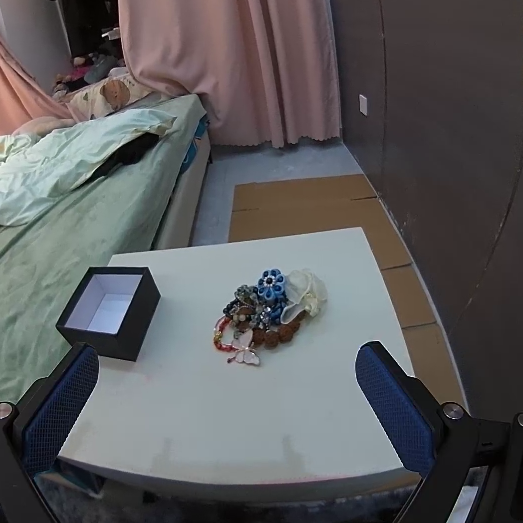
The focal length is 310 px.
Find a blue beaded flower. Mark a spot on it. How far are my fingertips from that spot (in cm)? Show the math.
Where the fingertips would meet: at (227, 342), depth ≈ 12.9 cm
Blue beaded flower: at (272, 282), depth ≈ 36.3 cm
Forward = object depth − fingertip depth = 36.3 − 12.9 = 23.4 cm
Right of the fingertips ≈ 5.5 cm
Down from the fingertips ≈ -0.7 cm
Straight-line distance = √(forward² + right² + down²) = √(23.4² + 5.5² + (-0.7)²) = 24.0 cm
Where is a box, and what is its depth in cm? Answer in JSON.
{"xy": [109, 313], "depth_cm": 43.3}
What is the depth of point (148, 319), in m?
0.405
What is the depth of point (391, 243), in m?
1.028
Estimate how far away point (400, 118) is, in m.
0.873
